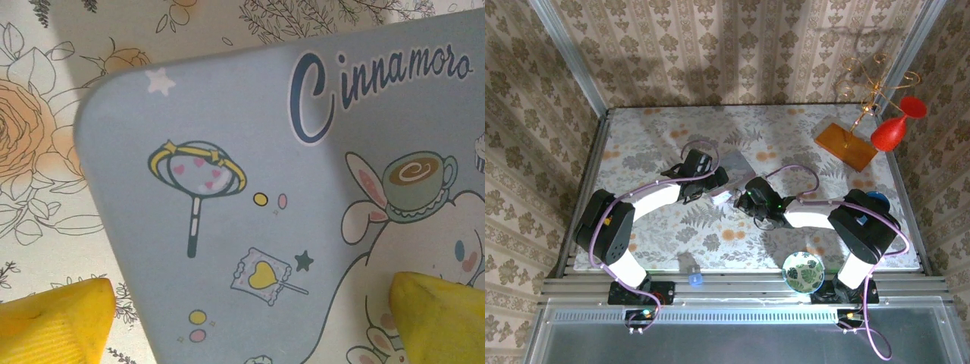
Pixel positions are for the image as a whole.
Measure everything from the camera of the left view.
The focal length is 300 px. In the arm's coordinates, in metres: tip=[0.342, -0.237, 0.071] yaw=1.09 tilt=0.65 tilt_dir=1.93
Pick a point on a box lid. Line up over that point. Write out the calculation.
Box lid: pixel (227, 113)
Spot straight below the gripper: (250, 290)
Offset right in the picture ≈ -0.015 m
Offset up in the picture ≈ 0.051 m
Picture right, in the arm's axes = (cos(yaw), sin(yaw)) = (cos(1.09), sin(1.09)) = (0.462, 0.887)
Picture up, in the arm's axes = (-sin(yaw), cos(yaw)) = (-0.887, 0.462)
Move = offset right · picture right + offset up · picture up = -0.015 · (0.462, 0.887) + 0.051 · (-0.887, 0.462) = (-0.052, 0.010) m
Target = tip + move = (0.342, -0.237) + (-0.052, 0.010) = (0.290, -0.227) m
Length of the move = √((-0.052)² + 0.010²) = 0.053 m
Lined up already (within 0.02 m)? 0.053 ≥ 0.02, so no
